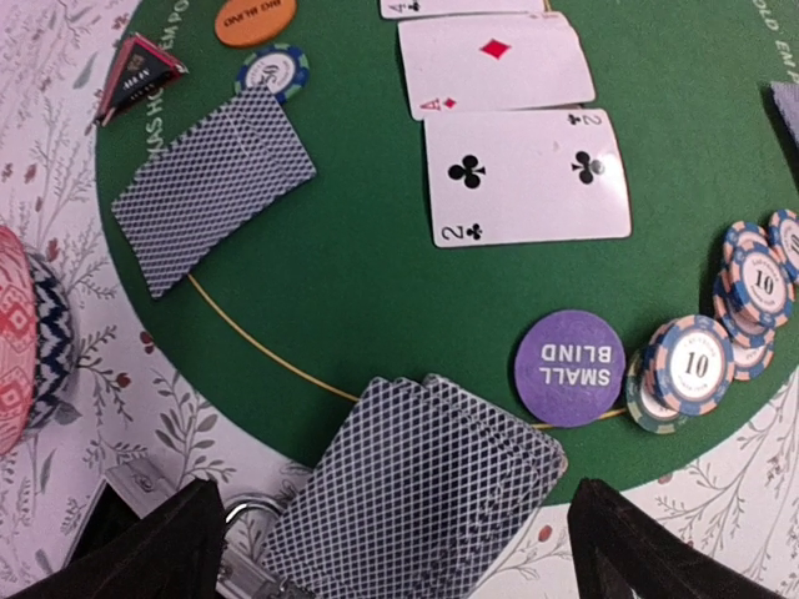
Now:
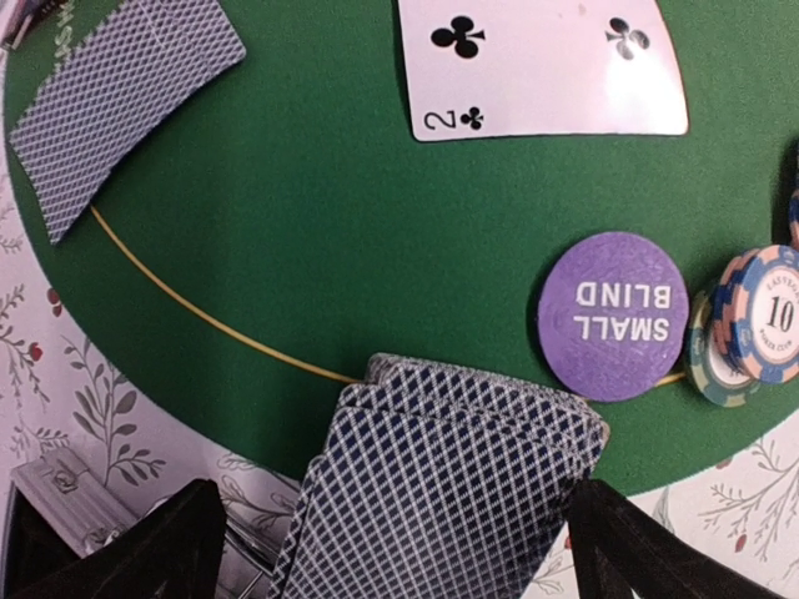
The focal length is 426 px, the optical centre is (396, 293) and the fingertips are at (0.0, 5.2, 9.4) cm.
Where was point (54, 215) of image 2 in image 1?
[155, 275]
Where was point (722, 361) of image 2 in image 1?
[652, 399]
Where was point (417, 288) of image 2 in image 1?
[433, 347]
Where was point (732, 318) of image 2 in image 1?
[655, 368]
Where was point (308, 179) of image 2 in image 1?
[361, 268]
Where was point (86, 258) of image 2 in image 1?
[181, 311]
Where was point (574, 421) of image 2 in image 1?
[528, 437]
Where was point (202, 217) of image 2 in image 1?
[281, 289]
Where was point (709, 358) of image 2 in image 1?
[642, 397]
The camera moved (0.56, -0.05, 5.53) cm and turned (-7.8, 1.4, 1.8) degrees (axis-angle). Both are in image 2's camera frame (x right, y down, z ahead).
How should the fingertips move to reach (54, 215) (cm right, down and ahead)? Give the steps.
Same point in image 1: (155, 275)
Lens distortion: too large to triangulate
Depth by eye ≈ 11.7 cm
Right of the camera ≈ -12.3 cm
Down from the camera ≈ -2.8 cm
From the fingertips = (right, down, depth) - fingertips = (-12.3, -2.8, 11.7) - (0.0, 5.2, 9.4) = (-12.3, -8.0, 2.3) cm
Would closing now pinch that exact spot? no
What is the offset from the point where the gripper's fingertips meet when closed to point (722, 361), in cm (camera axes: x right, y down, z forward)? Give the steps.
Same point in image 1: (652, 399)
Lens distortion: too large to triangulate
Depth by eye ≈ 9.8 cm
Right of the camera ≈ 9.5 cm
Down from the camera ≈ 2.0 cm
From the fingertips = (right, down, depth) - fingertips = (9.5, 2.0, 9.8) - (0.0, 5.2, 9.4) = (9.5, -3.2, 0.4) cm
Would closing now pinch that exact spot? no
